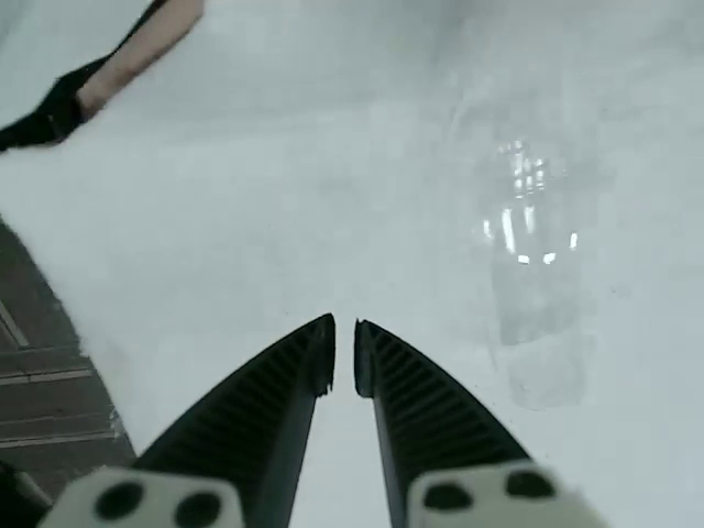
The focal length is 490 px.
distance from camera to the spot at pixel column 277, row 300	23.4 cm
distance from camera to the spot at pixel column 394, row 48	17.1 cm
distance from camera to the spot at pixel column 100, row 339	24.6 cm
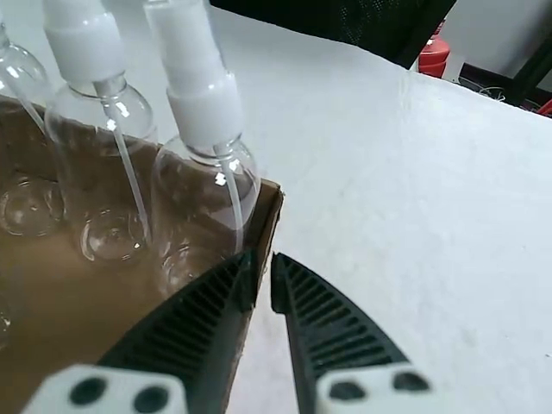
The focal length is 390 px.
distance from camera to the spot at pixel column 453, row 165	34.5 cm
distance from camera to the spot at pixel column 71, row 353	17.5 cm
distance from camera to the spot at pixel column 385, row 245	26.5 cm
